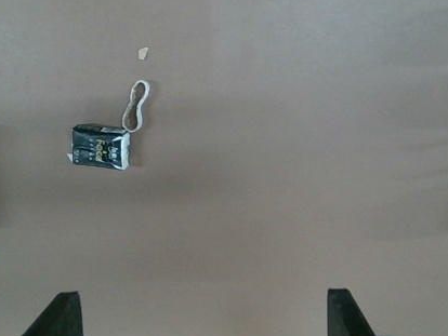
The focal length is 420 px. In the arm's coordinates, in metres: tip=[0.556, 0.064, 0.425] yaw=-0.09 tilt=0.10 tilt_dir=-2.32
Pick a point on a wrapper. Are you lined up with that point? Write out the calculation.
Wrapper: at (101, 147)
Where the gripper would land: (241, 127)
Gap right in the image ≈ -0.186 m
Gap up in the image ≈ -0.019 m
Image right, in the arm's axes = (cos(yaw), sin(yaw)) = (cos(-0.09), sin(-0.09)) = (0.996, -0.090)
Image up, in the arm's axes = (-sin(yaw), cos(yaw)) = (0.090, 0.996)
Move = gap right × image right + gap up × image up = -0.186 × (0.996, -0.090) + (-0.019) × (0.090, 0.996) = (-0.187, -0.002) m
Target = tip + move = (0.556, 0.064) + (-0.187, -0.002) = (0.369, 0.062) m
Length of the move = √((-0.187)² + (-0.002)²) = 0.187 m
Lined up (within 0.02 m)? 0.187 ≥ 0.02, so no
